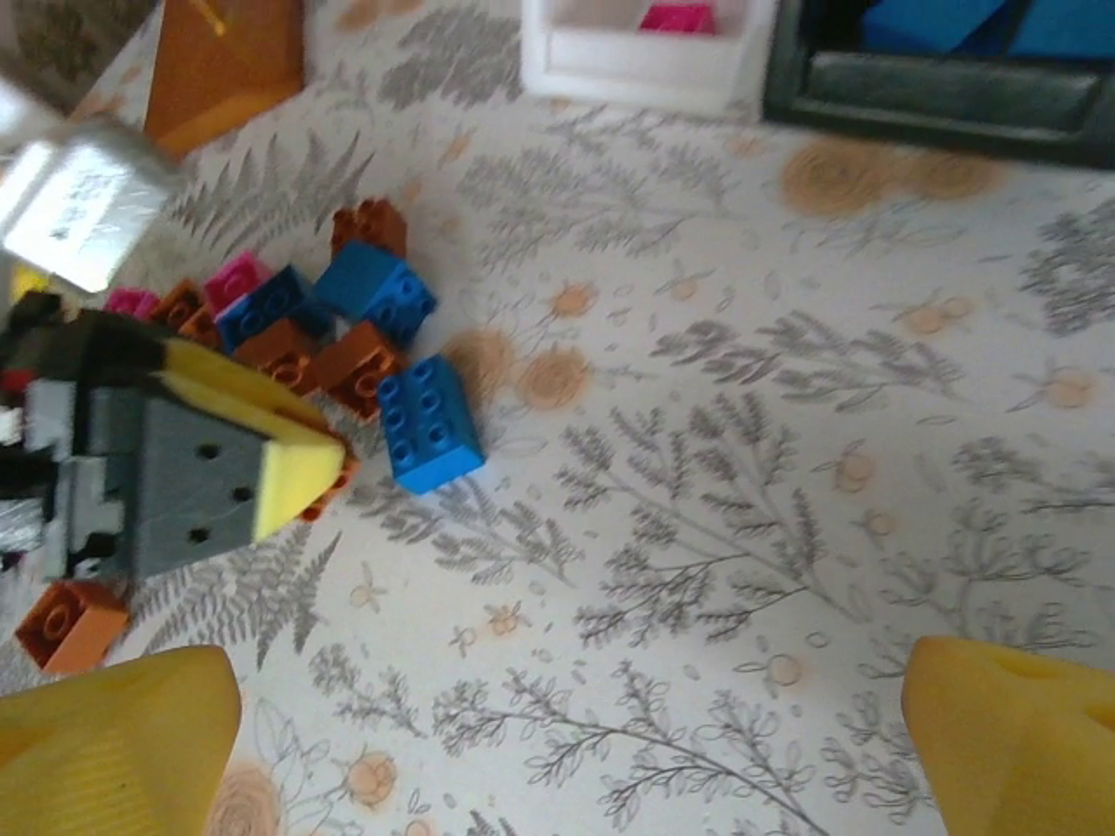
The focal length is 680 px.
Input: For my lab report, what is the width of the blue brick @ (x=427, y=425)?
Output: 3.5 cm
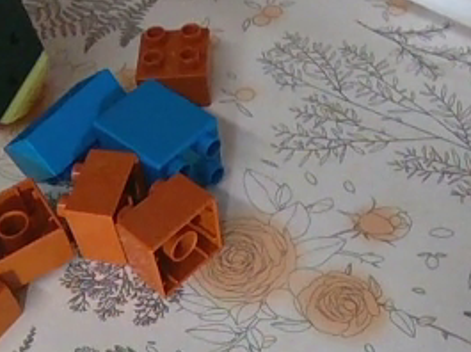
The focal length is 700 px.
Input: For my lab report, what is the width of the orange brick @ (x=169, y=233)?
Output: 3.9 cm
